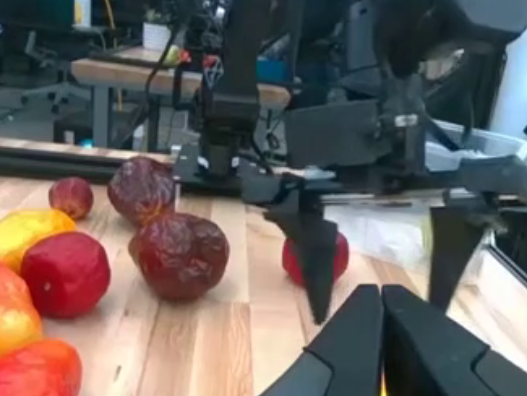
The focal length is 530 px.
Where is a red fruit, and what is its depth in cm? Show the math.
Pixel: (65, 268)
Edges: (51, 237), (85, 313)
Apparent span = sqrt((85 - 51)^2 + (313 - 237)^2) = 83 px
Actual span ≈ 6.5 cm
Depth = focal length * actual span / apparent span = 530 * 6.5 / 83 = 41.5 cm
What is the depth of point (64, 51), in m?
4.250
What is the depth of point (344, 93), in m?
0.336
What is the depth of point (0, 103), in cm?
416.6
